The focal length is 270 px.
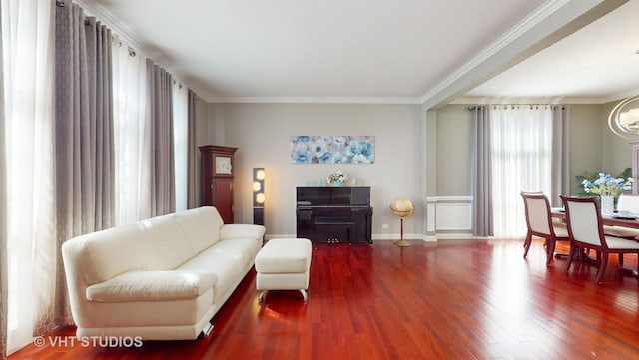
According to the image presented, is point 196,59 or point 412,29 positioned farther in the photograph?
point 196,59

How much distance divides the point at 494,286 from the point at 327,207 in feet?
9.14

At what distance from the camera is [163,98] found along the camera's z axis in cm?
358

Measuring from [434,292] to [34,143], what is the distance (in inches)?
148

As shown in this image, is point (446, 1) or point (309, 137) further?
point (309, 137)

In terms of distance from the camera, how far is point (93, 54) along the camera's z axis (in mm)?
2398

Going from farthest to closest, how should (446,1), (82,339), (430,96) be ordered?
(430,96), (446,1), (82,339)

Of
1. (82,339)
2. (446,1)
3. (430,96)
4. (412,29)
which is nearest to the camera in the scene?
(82,339)

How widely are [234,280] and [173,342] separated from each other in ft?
2.44

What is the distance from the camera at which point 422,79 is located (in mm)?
4398

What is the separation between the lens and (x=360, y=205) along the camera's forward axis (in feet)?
17.1

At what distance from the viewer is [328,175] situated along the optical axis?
5.41m

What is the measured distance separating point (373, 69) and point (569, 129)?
4.48 meters

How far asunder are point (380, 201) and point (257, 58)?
3470 mm

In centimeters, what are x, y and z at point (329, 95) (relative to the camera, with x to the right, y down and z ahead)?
(20, -162, 522)

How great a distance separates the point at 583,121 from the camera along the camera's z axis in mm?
5590

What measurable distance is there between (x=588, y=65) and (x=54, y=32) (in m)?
6.12

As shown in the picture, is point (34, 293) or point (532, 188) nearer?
point (34, 293)

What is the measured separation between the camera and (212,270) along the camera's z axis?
2.47 metres

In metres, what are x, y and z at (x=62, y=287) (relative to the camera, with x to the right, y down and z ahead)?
(-2.05, 0.86, 2.17)

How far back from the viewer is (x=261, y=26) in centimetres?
279

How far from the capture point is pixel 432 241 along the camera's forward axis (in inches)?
208

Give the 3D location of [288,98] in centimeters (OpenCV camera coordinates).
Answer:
(-62, -159, 533)
